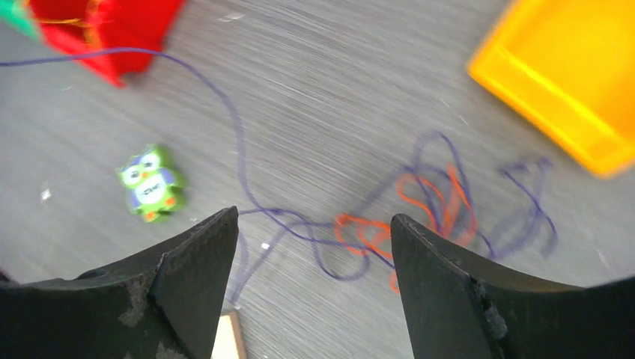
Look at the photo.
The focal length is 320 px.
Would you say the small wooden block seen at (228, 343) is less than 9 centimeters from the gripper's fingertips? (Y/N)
N
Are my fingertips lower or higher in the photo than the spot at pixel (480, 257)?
Higher
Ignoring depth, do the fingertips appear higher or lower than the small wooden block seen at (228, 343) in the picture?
Higher
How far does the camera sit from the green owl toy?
31.5 centimeters
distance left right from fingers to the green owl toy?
Left by 16.0 centimeters
